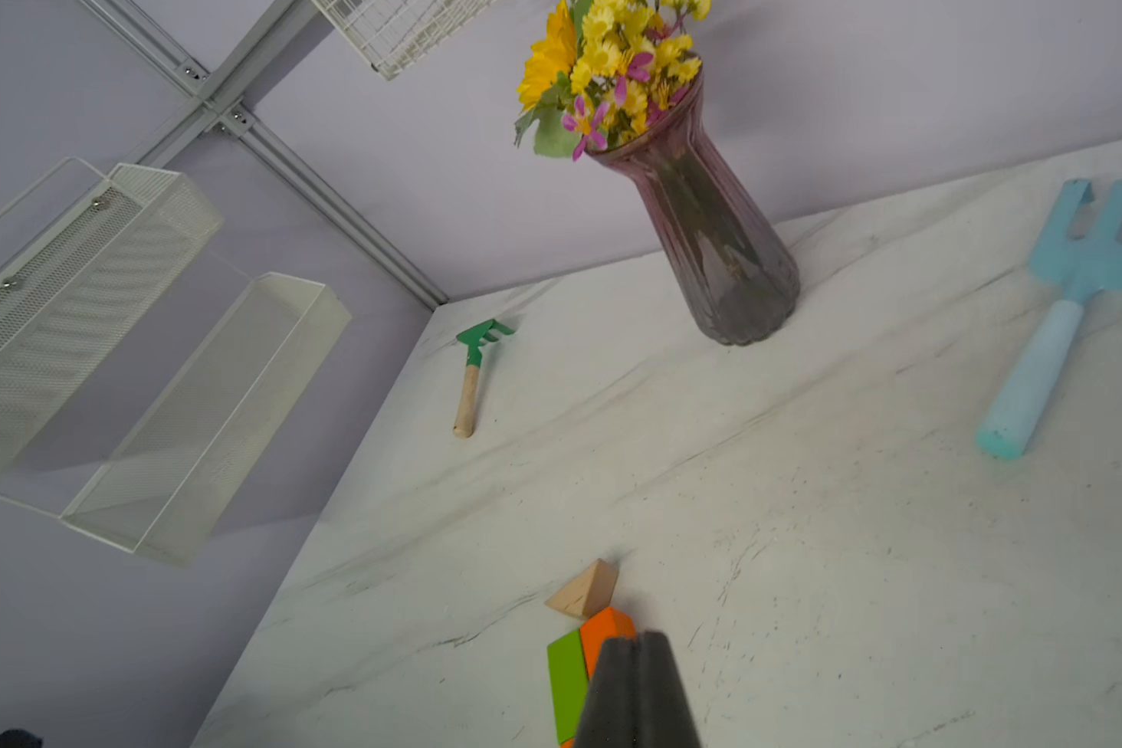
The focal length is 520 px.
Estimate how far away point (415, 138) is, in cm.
65.4
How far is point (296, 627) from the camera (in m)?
0.617
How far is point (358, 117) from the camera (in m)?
0.659
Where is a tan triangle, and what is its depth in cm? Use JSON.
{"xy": [585, 595], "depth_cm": 38.8}
